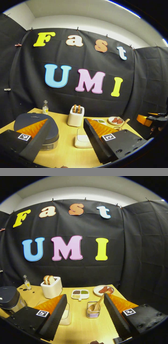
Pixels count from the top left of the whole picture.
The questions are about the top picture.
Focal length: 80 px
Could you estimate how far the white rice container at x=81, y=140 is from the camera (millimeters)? about 379 mm
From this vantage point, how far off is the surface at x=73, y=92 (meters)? about 0.859 m
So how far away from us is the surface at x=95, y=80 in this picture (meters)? about 0.918 m
